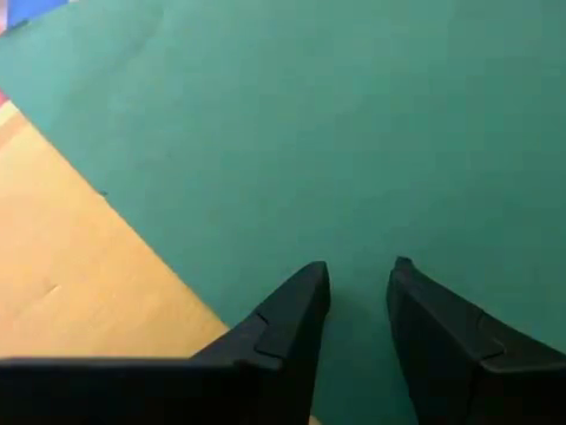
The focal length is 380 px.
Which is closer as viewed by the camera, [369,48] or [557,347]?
[557,347]

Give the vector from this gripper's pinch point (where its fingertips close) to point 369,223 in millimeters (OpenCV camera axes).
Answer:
(5, -17, 0)

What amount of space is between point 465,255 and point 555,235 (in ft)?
0.083

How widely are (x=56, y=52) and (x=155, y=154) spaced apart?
72 millimetres

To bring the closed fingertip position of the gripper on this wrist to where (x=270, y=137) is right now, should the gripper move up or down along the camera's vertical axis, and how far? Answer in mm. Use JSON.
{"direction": "up", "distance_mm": 44}

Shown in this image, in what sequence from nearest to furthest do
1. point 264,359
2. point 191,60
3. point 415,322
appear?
point 264,359
point 415,322
point 191,60

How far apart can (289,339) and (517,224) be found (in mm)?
75

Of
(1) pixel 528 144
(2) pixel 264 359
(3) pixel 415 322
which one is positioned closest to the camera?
(2) pixel 264 359

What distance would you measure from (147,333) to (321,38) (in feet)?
0.373

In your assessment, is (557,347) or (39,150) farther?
(39,150)

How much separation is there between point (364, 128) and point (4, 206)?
4.80 inches

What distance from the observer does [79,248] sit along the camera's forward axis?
0.403 ft

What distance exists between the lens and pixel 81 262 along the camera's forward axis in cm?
12.1

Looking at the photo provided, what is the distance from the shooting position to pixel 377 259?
4.11 inches

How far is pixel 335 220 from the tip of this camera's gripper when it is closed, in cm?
1.9

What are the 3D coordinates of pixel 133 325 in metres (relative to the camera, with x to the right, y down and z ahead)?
(-0.042, 0.032, 0.111)

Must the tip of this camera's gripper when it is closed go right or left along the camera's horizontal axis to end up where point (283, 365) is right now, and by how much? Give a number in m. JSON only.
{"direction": "left", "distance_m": 0.020}

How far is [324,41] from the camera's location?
5.42 inches

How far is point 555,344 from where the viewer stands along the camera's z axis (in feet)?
0.291

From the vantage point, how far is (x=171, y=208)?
12.2 centimetres

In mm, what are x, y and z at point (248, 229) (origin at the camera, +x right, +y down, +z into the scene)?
(-10, 5, 115)

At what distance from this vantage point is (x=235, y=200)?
11.9 centimetres

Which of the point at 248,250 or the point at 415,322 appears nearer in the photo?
the point at 415,322

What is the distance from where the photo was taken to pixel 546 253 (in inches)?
3.76

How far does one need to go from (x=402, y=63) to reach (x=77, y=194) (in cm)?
11.7

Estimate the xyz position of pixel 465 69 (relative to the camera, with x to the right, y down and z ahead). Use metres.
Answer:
(0.061, -0.048, 0.122)

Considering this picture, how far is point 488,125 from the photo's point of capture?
11.3 cm
